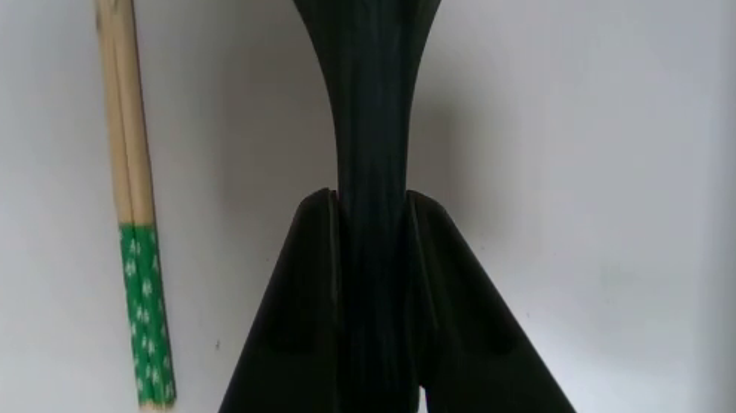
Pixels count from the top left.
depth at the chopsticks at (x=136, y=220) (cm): 19.4
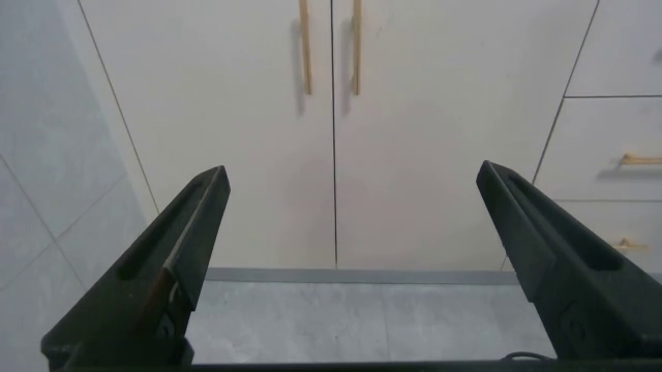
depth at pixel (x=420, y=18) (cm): 52.0
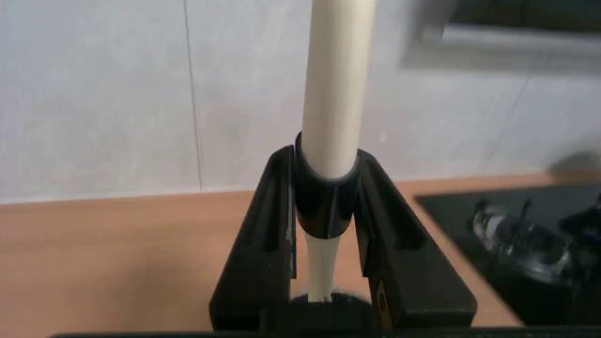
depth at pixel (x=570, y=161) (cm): 104.6
